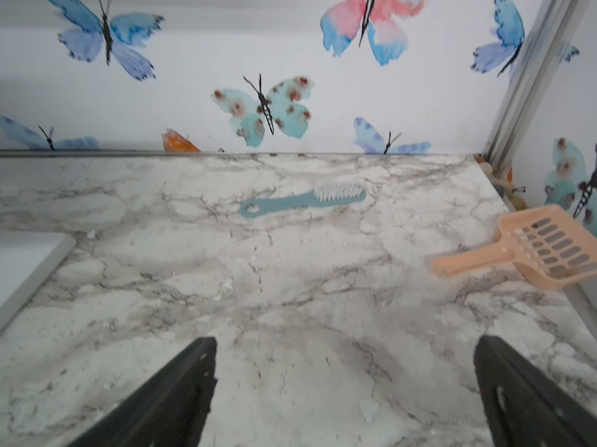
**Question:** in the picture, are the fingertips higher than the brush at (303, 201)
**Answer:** No.

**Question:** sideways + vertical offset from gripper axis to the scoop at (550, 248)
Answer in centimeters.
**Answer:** 23.8 centimeters to the right, then 10.2 centimeters down.

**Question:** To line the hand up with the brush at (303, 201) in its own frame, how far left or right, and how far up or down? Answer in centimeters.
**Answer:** 5.3 centimeters to the left, then 7.7 centimeters down.

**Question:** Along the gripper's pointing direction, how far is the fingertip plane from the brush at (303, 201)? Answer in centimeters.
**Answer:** About 26.2 centimeters.

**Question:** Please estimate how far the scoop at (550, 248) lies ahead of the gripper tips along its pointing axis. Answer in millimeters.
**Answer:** About 202 millimeters.

